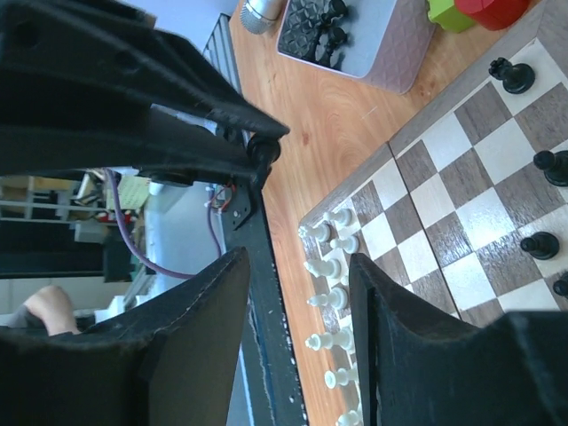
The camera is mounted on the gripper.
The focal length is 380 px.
Next: the spot at (389, 130) or the spot at (171, 408), which is closer to the camera?
spot at (171, 408)
Tell me how far into the scene the spot at (557, 268) sits, measured from the camera. Give it in m.
0.193
Please determine how far apart the spot at (346, 112) and the spot at (348, 240) are. Give it in m.
0.143
How much distance separates the camera from the spot at (32, 160)? Give it in m.
0.149
What's the camera depth reading for the spot at (51, 242)? Give it in m.
3.981
